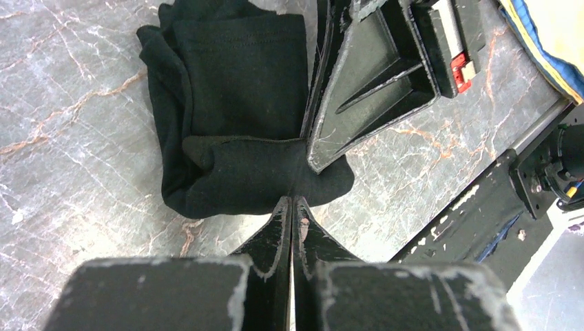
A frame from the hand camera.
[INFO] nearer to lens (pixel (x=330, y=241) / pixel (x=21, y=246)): pixel (x=330, y=241)
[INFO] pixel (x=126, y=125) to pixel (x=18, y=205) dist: 2.5 inches
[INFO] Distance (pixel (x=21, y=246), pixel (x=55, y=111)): 2.7 inches
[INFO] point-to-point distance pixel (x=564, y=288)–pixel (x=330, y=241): 16.7 inches
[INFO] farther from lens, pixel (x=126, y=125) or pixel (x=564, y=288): pixel (x=564, y=288)
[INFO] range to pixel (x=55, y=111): 6.1 inches
